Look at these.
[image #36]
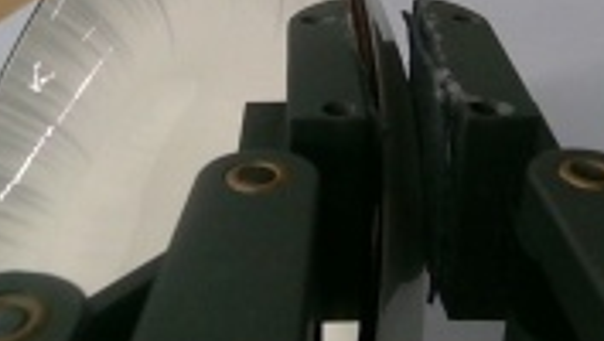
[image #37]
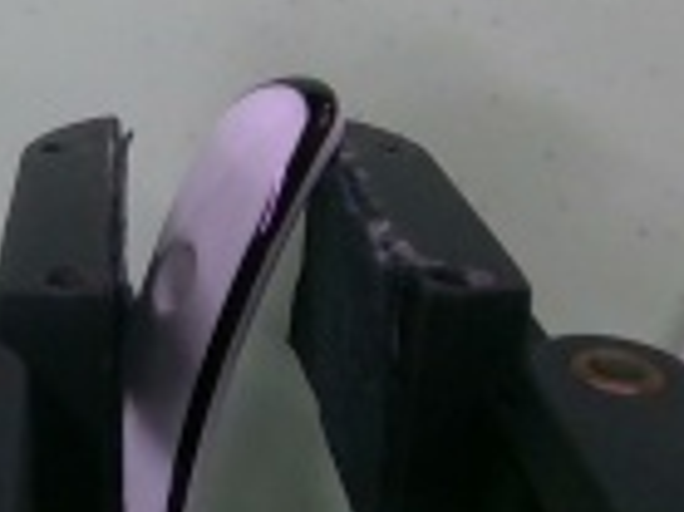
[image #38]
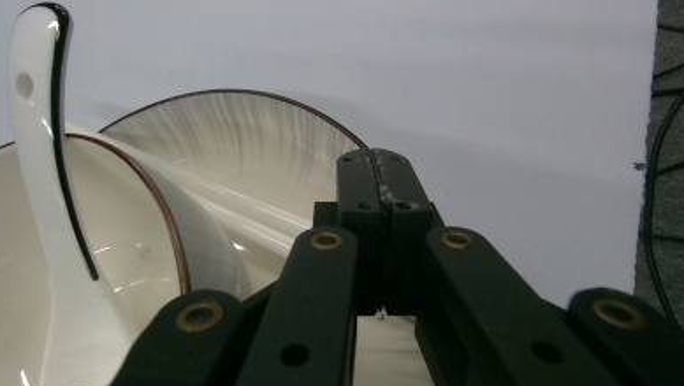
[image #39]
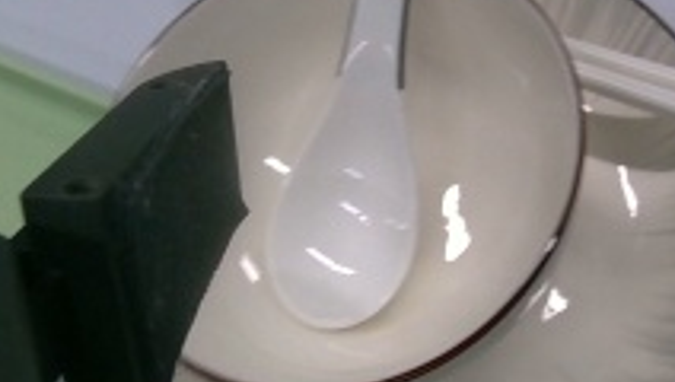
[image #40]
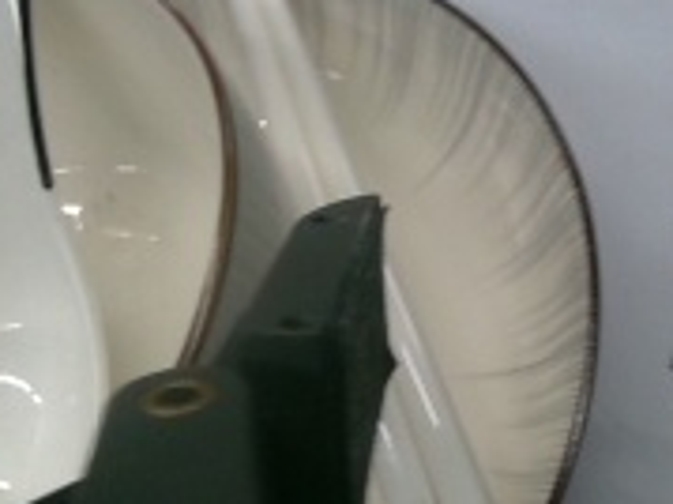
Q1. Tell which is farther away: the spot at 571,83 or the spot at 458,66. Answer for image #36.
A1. The spot at 571,83.

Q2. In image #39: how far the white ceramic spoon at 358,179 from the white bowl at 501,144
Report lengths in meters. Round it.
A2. 0.04 meters.

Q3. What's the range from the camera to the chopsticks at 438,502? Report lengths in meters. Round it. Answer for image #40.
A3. 0.14 meters.

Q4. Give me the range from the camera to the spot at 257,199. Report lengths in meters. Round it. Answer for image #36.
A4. 0.07 meters.

